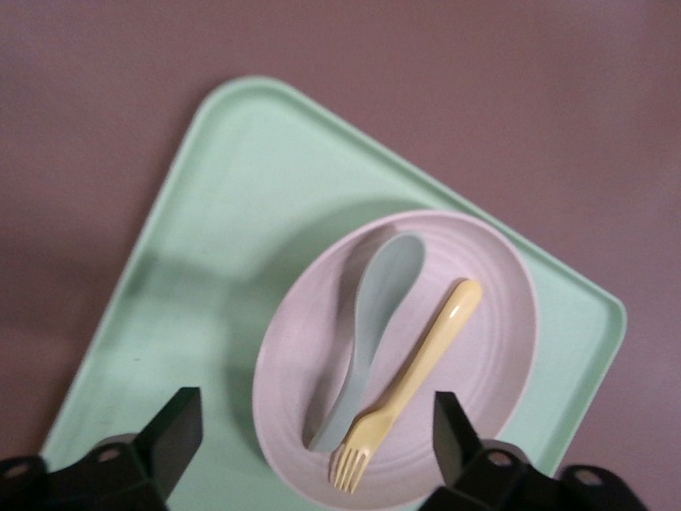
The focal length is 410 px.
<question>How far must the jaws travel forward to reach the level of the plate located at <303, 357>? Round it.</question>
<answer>about 7 centimetres</answer>
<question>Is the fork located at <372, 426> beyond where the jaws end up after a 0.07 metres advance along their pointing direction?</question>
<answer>yes</answer>
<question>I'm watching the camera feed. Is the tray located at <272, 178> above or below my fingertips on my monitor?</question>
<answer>above</answer>
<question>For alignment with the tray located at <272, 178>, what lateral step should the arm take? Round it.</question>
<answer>3 centimetres left</answer>
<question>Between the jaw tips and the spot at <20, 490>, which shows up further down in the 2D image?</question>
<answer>the spot at <20, 490></answer>
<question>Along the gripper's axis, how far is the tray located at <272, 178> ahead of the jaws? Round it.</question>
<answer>about 6 centimetres</answer>
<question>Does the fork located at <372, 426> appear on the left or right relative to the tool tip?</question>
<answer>right</answer>
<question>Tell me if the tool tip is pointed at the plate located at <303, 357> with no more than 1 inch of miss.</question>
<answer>yes</answer>
